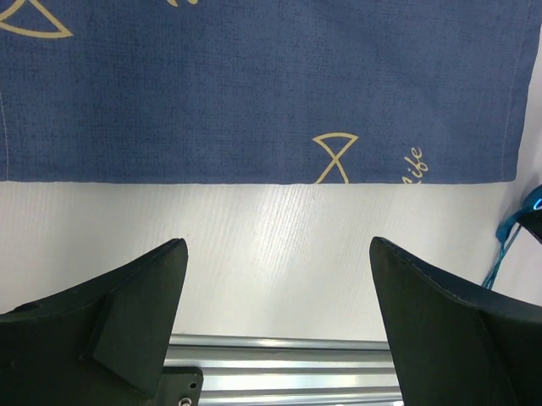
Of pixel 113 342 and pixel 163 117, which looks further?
pixel 163 117

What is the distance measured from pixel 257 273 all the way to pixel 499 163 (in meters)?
0.317

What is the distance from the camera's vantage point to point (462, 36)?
33.8 cm

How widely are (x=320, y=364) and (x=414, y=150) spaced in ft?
0.901

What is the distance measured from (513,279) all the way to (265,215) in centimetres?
39.3

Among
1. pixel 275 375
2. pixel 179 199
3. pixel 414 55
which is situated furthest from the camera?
pixel 275 375

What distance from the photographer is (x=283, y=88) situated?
0.981 ft

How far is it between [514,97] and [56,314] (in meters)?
0.468

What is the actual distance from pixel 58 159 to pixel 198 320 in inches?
7.76

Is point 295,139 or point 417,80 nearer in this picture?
point 295,139

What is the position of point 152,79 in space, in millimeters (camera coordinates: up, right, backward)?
(101, -99, -265)

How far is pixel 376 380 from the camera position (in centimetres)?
43.7

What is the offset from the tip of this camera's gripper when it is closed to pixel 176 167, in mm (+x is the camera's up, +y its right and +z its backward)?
(51, -86, -135)

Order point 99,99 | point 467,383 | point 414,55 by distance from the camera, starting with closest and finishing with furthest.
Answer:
point 467,383
point 99,99
point 414,55

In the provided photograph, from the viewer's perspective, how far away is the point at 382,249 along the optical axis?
132 mm

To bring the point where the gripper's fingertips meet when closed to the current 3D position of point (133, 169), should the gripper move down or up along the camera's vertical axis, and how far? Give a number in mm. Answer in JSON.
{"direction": "up", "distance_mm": 47}

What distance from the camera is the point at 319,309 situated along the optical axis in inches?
14.99

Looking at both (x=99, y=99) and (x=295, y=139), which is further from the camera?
(x=295, y=139)

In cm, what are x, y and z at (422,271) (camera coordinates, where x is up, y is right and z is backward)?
(-2.1, 4.5, -10.1)

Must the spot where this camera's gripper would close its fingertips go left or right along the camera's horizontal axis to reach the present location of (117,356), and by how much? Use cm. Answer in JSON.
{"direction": "left", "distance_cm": 4.3}

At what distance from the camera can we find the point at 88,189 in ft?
0.898

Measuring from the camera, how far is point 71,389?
0.232ft

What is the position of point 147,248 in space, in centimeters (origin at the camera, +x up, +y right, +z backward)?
(-4.1, -11.7, -30.2)

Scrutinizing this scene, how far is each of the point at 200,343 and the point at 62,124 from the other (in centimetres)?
24.5

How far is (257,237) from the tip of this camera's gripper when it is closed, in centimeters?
18.4

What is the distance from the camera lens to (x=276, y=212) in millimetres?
331

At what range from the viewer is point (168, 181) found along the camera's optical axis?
285mm
